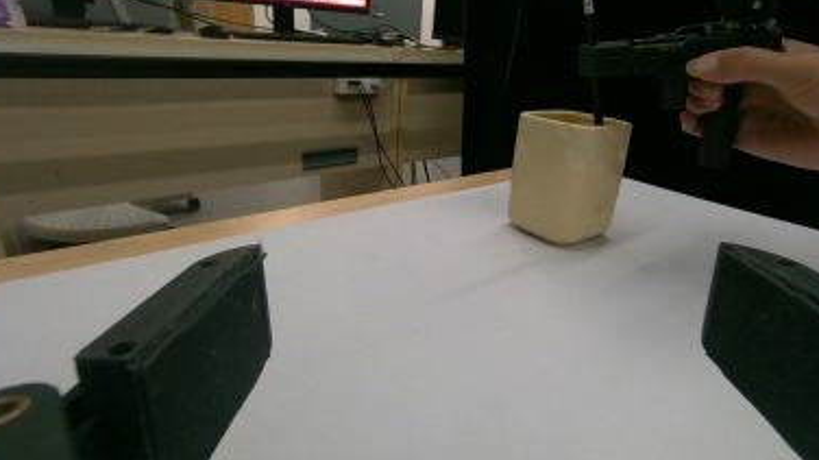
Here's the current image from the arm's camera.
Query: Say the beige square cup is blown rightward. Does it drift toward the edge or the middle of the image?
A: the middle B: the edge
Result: B
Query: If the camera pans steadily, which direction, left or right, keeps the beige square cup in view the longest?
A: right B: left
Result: A
